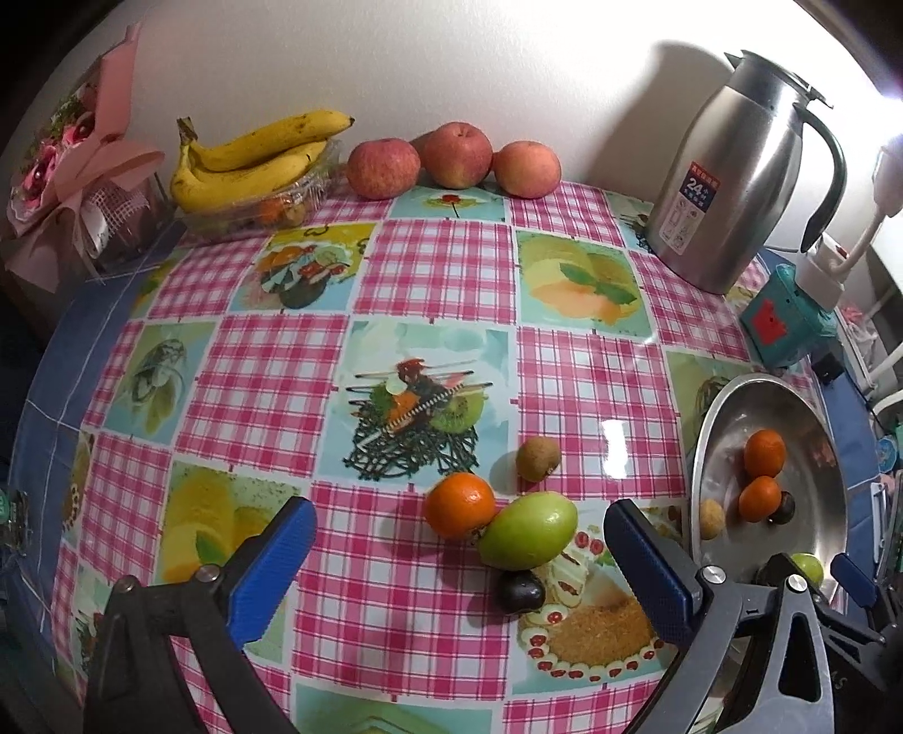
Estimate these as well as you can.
**the brown fruit @ (537, 454), width
Answer in cm.**
around 2.5 centimetres

**How far is the brown fruit @ (537, 454) from the steel bowl @ (750, 403) (cm)?**
around 20.1 centimetres

**The green fruit @ (534, 528) to the steel jug @ (713, 174), how far (cm)?**
around 32.5 centimetres

